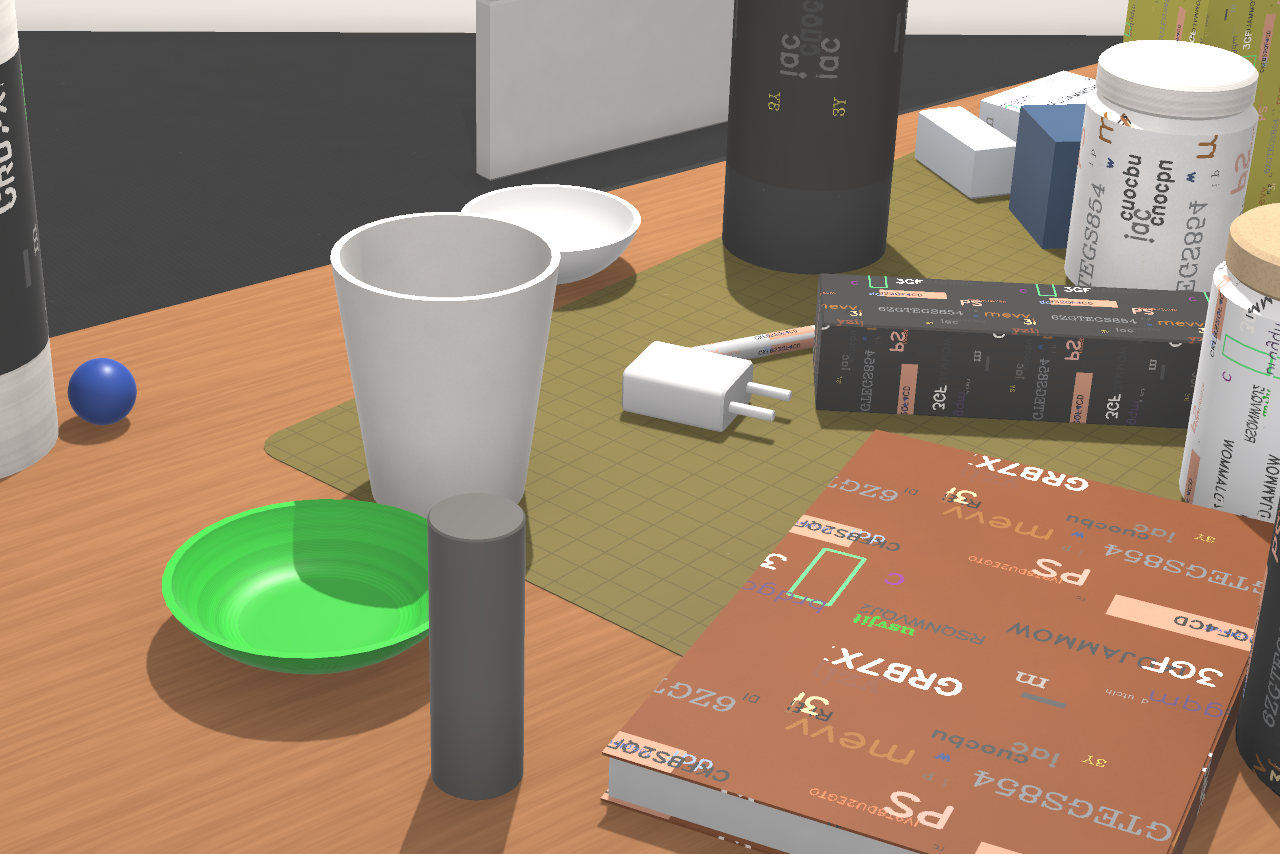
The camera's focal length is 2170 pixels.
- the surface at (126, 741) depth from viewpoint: 0.64 m
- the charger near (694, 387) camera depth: 0.83 m
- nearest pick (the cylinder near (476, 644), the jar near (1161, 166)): the cylinder
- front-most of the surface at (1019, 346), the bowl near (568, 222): the surface at (1019, 346)
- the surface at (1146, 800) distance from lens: 0.60 m
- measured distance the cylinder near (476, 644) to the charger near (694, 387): 0.25 m
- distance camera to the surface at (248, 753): 0.64 m
